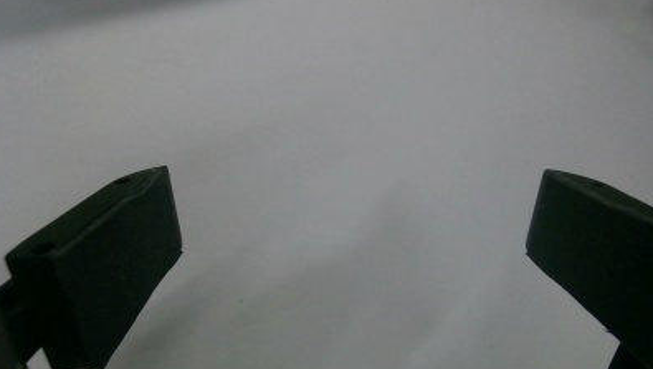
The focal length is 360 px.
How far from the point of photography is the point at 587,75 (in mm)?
254

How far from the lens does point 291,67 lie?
0.19 metres

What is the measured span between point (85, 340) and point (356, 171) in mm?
117

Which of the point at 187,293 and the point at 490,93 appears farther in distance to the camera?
the point at 490,93

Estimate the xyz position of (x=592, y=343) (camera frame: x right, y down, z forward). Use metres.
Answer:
(0.102, 0.061, 0.135)

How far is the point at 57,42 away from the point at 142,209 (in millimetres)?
140

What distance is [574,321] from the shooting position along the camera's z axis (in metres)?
0.14

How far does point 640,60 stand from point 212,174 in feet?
1.13

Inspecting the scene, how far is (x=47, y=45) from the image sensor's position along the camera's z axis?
0.16 meters

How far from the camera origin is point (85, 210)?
6.5cm

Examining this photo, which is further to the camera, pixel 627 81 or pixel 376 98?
pixel 627 81

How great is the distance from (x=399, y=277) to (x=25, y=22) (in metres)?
0.20

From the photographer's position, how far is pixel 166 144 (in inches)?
5.69

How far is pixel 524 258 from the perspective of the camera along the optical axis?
15.1 centimetres

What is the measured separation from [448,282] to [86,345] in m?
0.12

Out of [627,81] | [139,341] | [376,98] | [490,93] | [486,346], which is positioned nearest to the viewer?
[139,341]

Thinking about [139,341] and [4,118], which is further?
[4,118]

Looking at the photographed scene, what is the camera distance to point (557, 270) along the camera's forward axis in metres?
0.08

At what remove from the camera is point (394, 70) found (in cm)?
20.6

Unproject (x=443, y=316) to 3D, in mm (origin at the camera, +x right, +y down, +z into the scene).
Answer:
(43, 48, 129)

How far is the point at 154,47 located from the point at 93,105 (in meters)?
0.04

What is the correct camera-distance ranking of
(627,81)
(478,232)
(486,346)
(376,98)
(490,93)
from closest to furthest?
(486,346), (478,232), (376,98), (490,93), (627,81)

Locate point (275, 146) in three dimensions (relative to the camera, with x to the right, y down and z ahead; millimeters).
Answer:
(-22, -16, 156)
